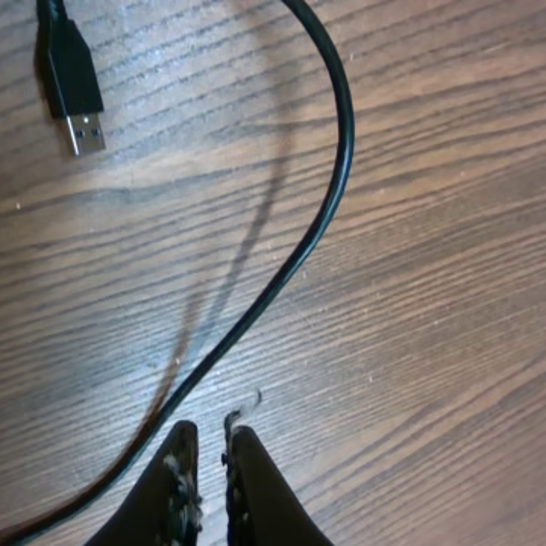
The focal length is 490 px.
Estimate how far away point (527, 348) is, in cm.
26.5
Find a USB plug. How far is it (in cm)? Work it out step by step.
Pixel: (69, 75)
Edges: (43, 82), (95, 68)
Span in the image = sqrt((95 - 43)^2 + (82 - 68)^2) = 54 px
Physical span: about 1.7 cm
Depth = focal length * physical span / span in the image = 490 * 1.7 / 54 = 15.4 cm
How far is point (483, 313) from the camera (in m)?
0.248
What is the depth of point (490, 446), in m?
0.282
